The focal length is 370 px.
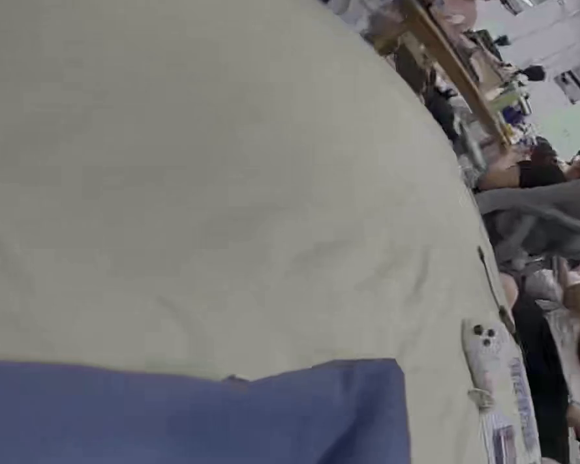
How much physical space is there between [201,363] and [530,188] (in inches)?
49.66

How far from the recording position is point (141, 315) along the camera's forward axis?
0.528 feet

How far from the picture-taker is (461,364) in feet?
1.352

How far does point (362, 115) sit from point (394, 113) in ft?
0.688

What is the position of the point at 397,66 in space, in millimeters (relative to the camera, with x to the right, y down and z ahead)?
(669, -1125, 2279)

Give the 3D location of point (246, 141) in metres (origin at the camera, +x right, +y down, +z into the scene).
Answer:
(-0.033, -0.071, 0.288)

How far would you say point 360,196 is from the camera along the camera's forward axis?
15.41 inches

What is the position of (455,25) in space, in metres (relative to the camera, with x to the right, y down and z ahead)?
(0.627, -0.882, 1.300)

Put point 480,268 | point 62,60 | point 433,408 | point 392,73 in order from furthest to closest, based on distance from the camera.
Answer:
point 392,73, point 480,268, point 433,408, point 62,60

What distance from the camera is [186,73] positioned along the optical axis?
0.908 ft

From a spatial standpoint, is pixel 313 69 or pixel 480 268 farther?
pixel 480 268

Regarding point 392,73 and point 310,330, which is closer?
point 310,330

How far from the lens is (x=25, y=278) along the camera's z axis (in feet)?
0.428

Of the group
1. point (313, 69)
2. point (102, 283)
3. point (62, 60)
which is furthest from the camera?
point (313, 69)

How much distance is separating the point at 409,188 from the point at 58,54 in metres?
0.461

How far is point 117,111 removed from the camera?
21.0cm

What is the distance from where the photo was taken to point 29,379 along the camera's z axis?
10.5 centimetres

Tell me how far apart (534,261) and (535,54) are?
5.851 m

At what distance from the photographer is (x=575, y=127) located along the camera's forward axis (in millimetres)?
4066

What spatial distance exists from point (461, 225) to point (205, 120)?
1.971 ft

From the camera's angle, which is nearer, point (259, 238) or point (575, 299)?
point (259, 238)

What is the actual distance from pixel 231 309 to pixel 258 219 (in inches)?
2.95

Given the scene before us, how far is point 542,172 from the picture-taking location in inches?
43.53
